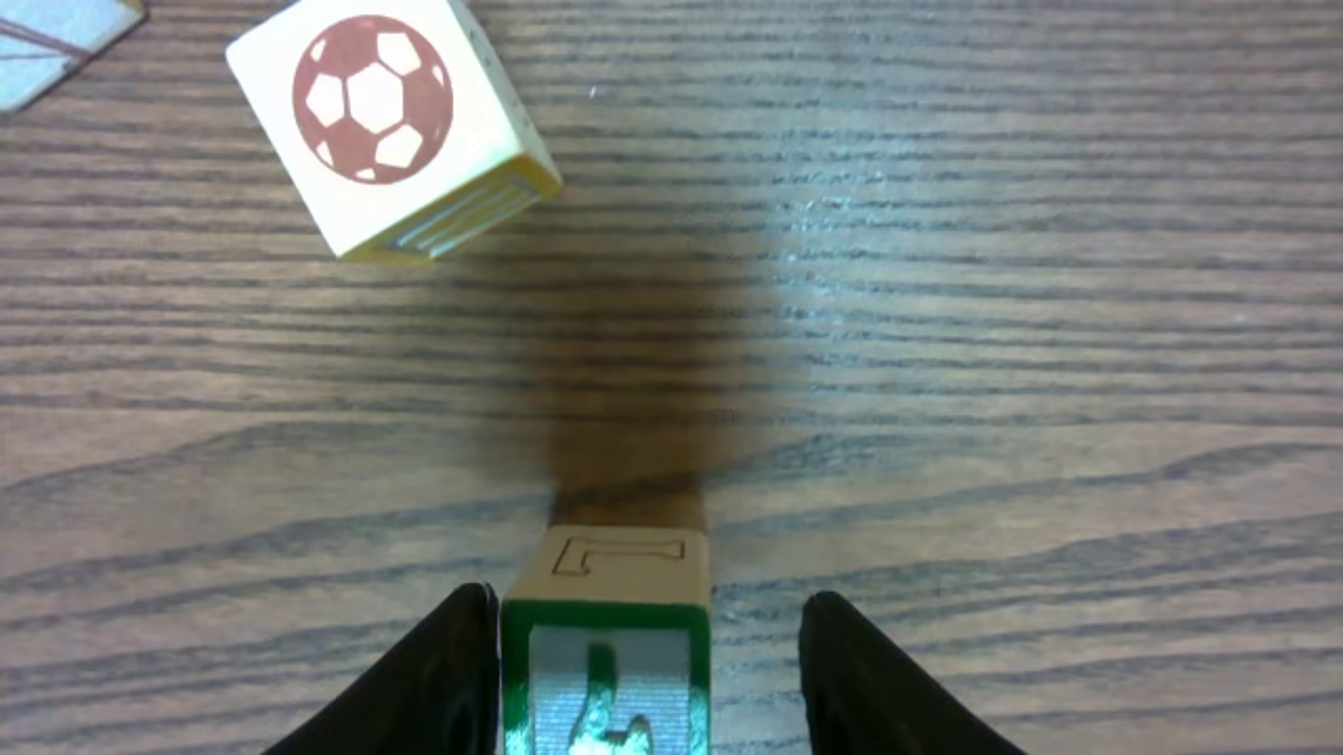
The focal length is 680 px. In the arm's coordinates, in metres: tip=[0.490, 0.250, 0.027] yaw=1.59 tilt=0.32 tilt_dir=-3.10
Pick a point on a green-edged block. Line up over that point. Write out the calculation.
Green-edged block: at (603, 659)
Where the gripper would land: (664, 624)
Gap right in the image ≈ -0.007 m
Gap up in the image ≈ 0.000 m
Image right, in the arm's axes = (cos(yaw), sin(yaw)) = (cos(1.59), sin(1.59)) = (-0.019, 1.000)
Image up, in the arm's axes = (-sin(yaw), cos(yaw)) = (-1.000, -0.019)
Move = gap right × image right + gap up × image up = -0.007 × (-0.019, 1.000) + 0.000 × (-1.000, -0.019) = (0.000, -0.007) m
Target = tip + move = (0.490, 0.250) + (0.000, -0.007) = (0.490, 0.243) m
Distance to move = √(0.000² + (-0.007)²) = 0.007 m
Lined up before the move (within 0.02 m)? 0.007 < 0.02, so yes
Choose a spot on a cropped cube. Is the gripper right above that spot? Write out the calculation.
Cropped cube: at (380, 93)
Where the gripper would land: (664, 624)
Gap right in the image ≈ -0.037 m
Gap up in the image ≈ 0.072 m
Image right, in the arm's axes = (cos(yaw), sin(yaw)) = (cos(1.59), sin(1.59)) = (-0.019, 1.000)
Image up, in the arm's axes = (-sin(yaw), cos(yaw)) = (-1.000, -0.019)
Move = gap right × image right + gap up × image up = -0.037 × (-0.019, 1.000) + 0.072 × (-1.000, -0.019) = (-0.071, -0.038) m
Target = tip + move = (0.490, 0.250) + (-0.071, -0.038) = (0.419, 0.212) m
Distance to move = √((-0.071)² + (-0.038)²) = 0.081 m
Lined up (within 0.02 m)? 0.081 ≥ 0.02, so no
